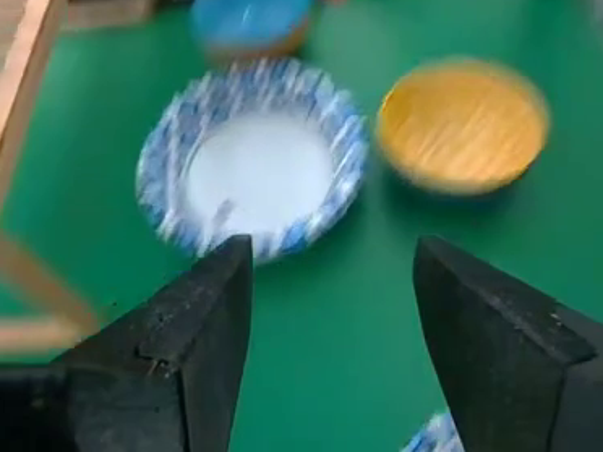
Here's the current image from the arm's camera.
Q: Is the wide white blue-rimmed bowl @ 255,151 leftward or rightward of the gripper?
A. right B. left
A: B
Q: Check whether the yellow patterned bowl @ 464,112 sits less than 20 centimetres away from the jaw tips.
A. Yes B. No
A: B
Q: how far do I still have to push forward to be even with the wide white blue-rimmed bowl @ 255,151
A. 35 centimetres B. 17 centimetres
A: A
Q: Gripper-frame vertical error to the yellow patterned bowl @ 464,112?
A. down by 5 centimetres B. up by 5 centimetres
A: A
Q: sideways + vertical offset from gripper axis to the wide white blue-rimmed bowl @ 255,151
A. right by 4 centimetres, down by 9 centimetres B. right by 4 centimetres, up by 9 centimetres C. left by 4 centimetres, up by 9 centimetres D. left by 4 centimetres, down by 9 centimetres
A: D
